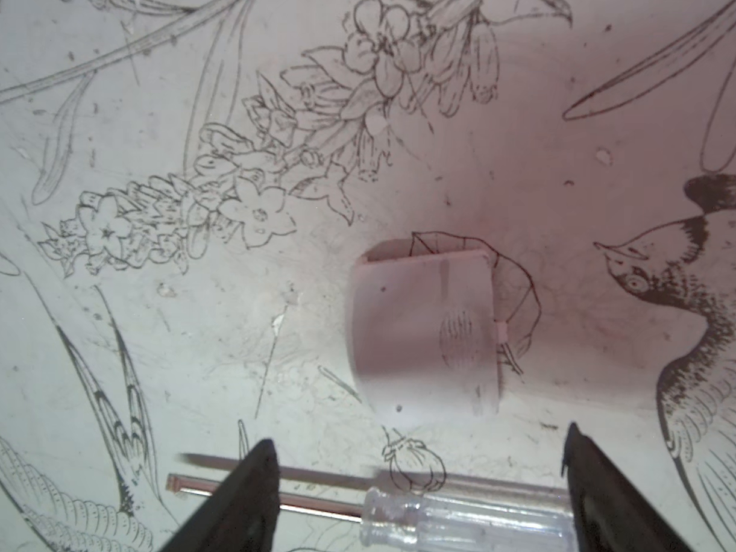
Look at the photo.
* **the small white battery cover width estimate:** 1.9 inches
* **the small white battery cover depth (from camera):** 4.8 inches
